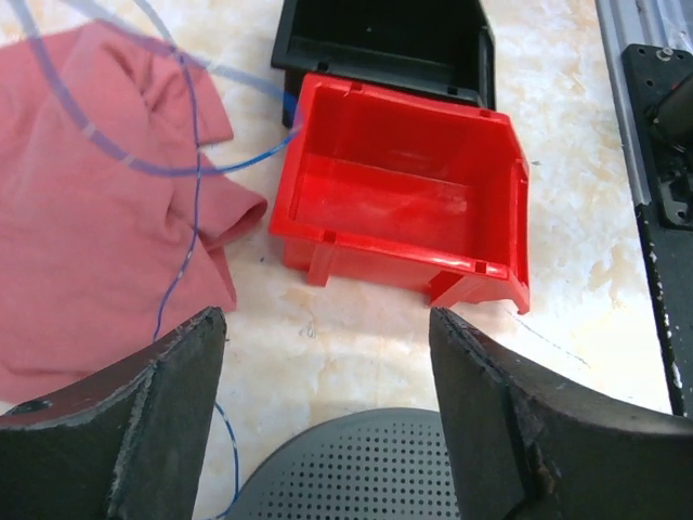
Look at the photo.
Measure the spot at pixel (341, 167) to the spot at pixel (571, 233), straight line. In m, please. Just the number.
0.195
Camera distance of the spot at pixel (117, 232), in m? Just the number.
0.268
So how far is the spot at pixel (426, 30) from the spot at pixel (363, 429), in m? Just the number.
0.333
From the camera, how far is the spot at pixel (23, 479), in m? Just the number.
0.052
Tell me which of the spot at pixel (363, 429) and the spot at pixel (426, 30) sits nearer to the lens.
spot at pixel (363, 429)
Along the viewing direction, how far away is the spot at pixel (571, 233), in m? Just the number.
0.388
